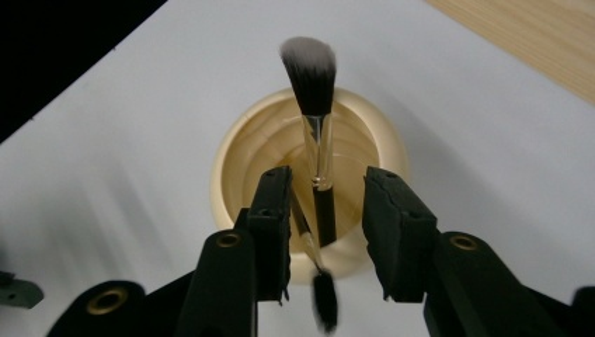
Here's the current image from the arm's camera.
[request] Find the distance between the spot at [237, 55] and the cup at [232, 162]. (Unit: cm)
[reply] 18.1 centimetres
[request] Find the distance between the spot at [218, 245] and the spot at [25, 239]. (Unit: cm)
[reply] 35.6 centimetres
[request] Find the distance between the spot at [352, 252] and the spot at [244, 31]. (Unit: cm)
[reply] 26.8 centimetres
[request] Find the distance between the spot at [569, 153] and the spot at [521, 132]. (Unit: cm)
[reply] 3.0 centimetres
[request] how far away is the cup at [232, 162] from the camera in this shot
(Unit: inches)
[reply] 6.5 inches
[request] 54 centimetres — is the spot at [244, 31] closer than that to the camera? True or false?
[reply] true
